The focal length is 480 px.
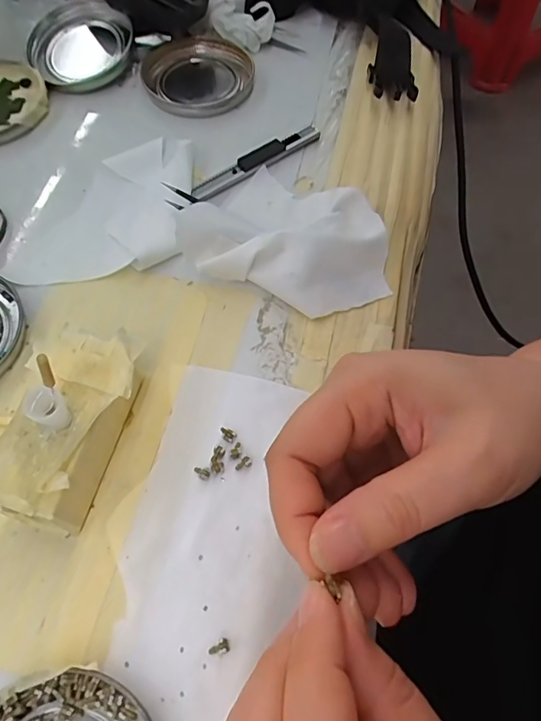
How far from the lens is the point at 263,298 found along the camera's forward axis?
26.7cm

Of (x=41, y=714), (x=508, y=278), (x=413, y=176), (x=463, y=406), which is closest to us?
(x=463, y=406)

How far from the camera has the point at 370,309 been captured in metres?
0.262

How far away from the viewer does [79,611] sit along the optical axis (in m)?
0.197

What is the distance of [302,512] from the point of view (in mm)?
150

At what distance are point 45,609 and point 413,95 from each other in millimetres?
352

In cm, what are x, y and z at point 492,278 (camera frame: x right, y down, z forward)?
(61.5, -22.8, 134.0)

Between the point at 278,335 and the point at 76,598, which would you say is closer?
the point at 76,598

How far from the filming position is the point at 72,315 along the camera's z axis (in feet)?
0.843

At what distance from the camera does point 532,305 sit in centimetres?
133.7

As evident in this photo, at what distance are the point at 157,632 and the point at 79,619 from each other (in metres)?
0.032

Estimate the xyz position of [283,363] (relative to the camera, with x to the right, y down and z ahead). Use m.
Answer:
(0.007, 0.002, 0.249)

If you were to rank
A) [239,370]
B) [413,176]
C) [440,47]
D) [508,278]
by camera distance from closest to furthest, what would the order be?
1. [239,370]
2. [413,176]
3. [440,47]
4. [508,278]

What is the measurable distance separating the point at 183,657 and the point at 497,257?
1373 millimetres

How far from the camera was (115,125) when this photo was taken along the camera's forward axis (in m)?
0.320

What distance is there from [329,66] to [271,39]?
0.050 m

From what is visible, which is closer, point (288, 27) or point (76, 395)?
point (76, 395)

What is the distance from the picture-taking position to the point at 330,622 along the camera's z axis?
0.420 ft

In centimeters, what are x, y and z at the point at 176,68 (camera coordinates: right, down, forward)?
(-7.1, -21.9, 36.2)

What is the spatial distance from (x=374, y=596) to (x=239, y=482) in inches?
3.35

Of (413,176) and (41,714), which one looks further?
(413,176)

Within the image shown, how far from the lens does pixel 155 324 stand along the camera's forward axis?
25.9 cm

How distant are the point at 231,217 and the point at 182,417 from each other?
0.116m
